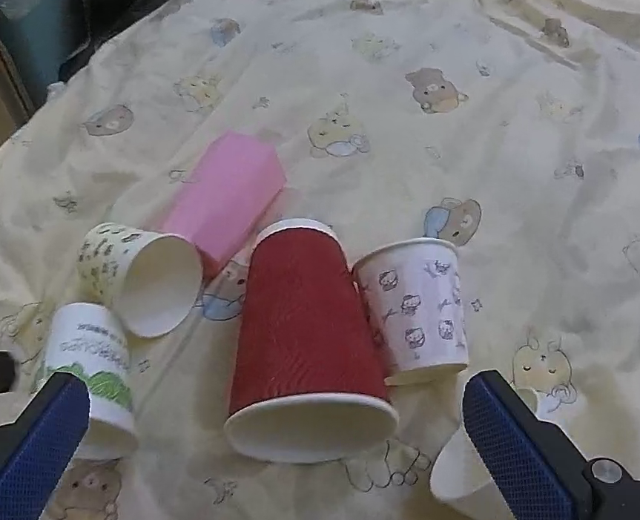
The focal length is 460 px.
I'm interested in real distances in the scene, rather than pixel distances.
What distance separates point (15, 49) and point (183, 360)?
0.437 metres

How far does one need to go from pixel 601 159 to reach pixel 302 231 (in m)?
0.288

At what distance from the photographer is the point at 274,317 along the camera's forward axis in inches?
9.02

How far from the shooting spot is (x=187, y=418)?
264mm

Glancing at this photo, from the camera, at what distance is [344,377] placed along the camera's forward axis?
0.657 feet

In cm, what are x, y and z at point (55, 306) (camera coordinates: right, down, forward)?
(-20.0, 3.7, 30.6)

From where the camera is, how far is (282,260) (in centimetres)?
25.8

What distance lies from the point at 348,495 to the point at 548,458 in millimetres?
190

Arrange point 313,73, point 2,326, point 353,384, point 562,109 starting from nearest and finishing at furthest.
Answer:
point 353,384 → point 2,326 → point 562,109 → point 313,73

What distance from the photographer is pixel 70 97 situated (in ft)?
1.389

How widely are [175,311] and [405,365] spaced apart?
0.522 ft

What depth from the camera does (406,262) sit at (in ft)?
0.837

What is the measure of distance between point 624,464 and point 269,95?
0.450 m

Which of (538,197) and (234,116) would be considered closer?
(538,197)

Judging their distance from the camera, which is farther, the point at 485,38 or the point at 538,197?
the point at 485,38

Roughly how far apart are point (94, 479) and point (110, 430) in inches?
2.08

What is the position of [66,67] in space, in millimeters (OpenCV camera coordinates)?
(-340, -263, 511)

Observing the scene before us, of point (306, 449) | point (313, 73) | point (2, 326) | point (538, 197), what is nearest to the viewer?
point (306, 449)

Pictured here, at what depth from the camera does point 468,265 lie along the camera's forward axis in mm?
316

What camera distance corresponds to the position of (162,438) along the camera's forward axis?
256mm

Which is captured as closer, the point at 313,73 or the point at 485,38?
the point at 313,73

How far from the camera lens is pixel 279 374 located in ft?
0.657

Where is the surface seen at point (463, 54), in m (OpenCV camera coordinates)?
(0.172, -0.237, 0.478)
